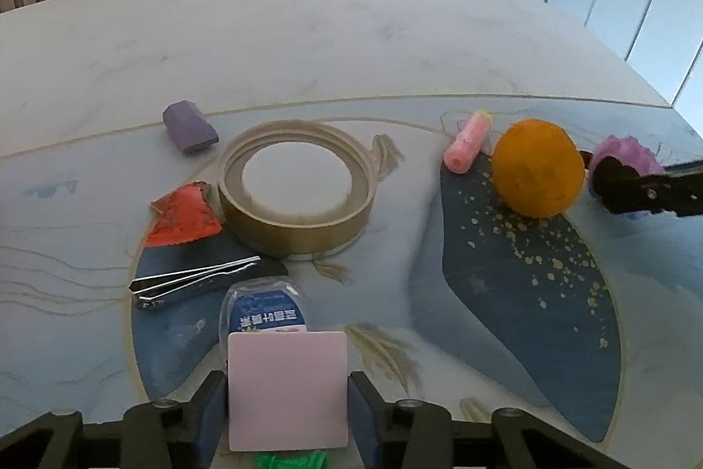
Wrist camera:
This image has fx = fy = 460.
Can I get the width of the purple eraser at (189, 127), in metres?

About 0.024 m, judging by the image.

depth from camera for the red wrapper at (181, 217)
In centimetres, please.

That's 19.6 cm.

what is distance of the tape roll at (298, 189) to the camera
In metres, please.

Depth: 0.211 m.

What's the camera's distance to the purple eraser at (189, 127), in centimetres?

It's roughly 24.7 cm from the lens.

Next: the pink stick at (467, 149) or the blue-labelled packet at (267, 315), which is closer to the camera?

The blue-labelled packet.

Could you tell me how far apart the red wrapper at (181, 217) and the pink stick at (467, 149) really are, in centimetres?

My estimate is 16.8 cm.

